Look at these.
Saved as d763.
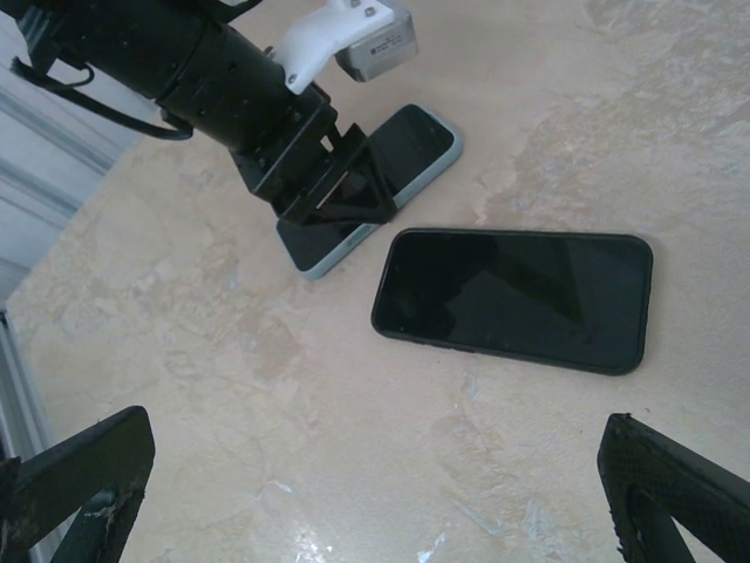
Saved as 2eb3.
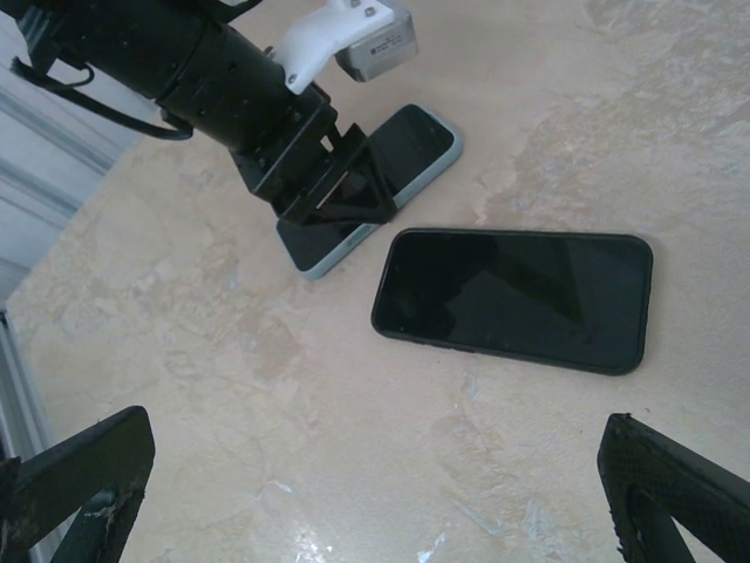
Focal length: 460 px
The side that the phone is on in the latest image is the right.
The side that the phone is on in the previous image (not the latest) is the right.
